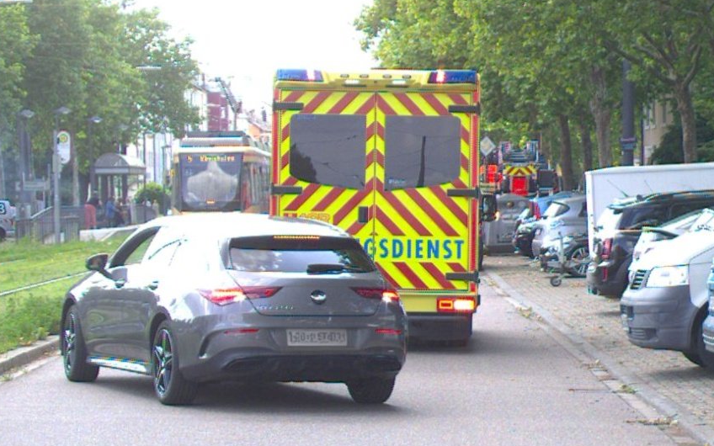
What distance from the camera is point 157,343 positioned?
24.9 metres

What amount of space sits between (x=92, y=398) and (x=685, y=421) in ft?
15.3

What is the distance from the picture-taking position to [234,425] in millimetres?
19840

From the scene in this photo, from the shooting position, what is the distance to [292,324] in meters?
21.2

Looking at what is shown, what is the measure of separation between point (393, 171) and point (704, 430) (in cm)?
990

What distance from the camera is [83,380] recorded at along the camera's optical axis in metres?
24.1

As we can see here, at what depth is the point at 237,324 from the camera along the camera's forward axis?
21.2 m

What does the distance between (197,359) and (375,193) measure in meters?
8.29

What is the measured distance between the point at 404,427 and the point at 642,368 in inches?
283

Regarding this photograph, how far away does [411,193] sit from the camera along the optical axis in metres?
29.8

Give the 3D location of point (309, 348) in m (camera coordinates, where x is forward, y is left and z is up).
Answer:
(21.20, 0.35, -0.92)

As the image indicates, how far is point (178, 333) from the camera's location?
22270 mm

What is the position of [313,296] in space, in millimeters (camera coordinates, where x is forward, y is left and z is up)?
(21230, 315, -540)

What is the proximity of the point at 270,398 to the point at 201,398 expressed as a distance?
3.75ft

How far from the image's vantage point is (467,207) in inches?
1170

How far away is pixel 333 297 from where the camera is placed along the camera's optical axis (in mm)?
21276

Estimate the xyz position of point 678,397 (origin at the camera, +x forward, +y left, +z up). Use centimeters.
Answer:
(2320, -259, -140)
